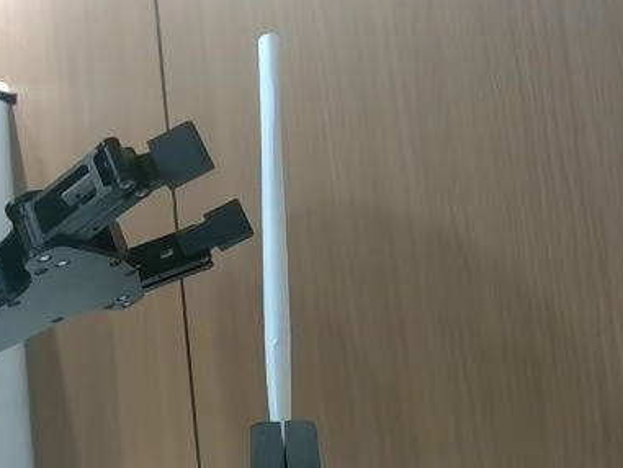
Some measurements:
pixel column 67, row 23 depth from viewpoint (millimetres) = 874
pixel column 510, row 279 depth from viewpoint (millimetres) = 520
pixel column 373, row 5 depth from viewpoint (millimetres) = 600
pixel column 223, row 441 depth from viewpoint (millimetres) = 697
pixel column 165, row 128 depth from viewpoint (millimetres) = 755
pixel column 177, row 203 depth from viewpoint (millimetres) = 743
dist pixel column 165, row 128 to pixel column 67, row 23 (millimetres) = 261
